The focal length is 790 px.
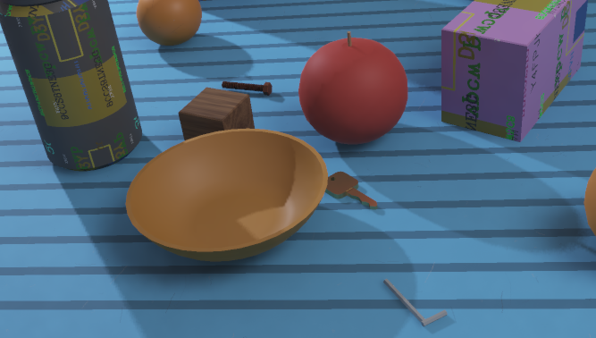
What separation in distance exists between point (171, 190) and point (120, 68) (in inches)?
4.00

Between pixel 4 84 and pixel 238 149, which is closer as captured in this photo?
pixel 238 149

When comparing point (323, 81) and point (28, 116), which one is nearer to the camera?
point (323, 81)

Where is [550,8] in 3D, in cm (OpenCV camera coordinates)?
(17.6, -11.2, 54.6)

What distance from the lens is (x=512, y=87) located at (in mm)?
530

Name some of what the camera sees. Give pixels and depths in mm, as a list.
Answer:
- jar (68, 59): 523 mm
- box (513, 51): 515 mm
- hex key (412, 308): 430 mm
- bowl (227, 193): 532 mm

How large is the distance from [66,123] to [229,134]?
4.51 inches

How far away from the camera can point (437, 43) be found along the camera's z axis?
0.685 meters

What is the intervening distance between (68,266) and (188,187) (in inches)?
3.66

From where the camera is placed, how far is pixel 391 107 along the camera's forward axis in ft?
1.758

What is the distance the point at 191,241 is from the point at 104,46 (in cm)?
15.1

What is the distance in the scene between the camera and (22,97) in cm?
68.5

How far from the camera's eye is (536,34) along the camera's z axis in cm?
51.8

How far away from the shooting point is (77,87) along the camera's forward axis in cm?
53.5

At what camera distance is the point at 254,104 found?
633mm

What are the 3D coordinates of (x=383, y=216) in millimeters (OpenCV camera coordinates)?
(55, 31, 501)

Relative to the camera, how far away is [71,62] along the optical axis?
0.524 metres
